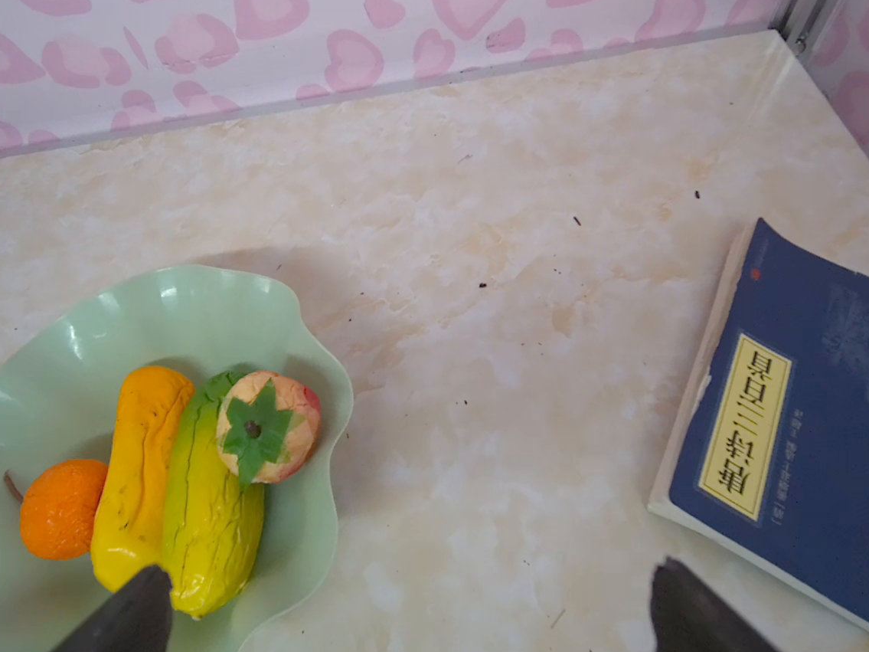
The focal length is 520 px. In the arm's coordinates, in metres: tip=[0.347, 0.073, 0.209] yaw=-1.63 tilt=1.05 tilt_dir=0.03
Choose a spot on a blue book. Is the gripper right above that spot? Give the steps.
Blue book: at (829, 433)
Spot straight below the gripper: (460, 633)
Offset right in the picture ≈ 0.201 m
Offset up in the picture ≈ 0.081 m
Picture right, in the arm's axes = (cos(yaw), sin(yaw)) = (cos(-1.63), sin(-1.63)) = (-0.059, -0.998)
Picture up, in the arm's axes = (-sin(yaw), cos(yaw)) = (0.998, -0.059)
Move = offset right × picture right + offset up × picture up = 0.201 × (-0.059, -0.998) + 0.081 × (0.998, -0.059) = (0.069, -0.205) m
Target = tip + move = (0.347, 0.073) + (0.069, -0.205) = (0.416, -0.132) m
Length of the move = √(0.069² + (-0.205)²) = 0.216 m
Lined up (within 0.02 m)? 0.216 ≥ 0.02, so no
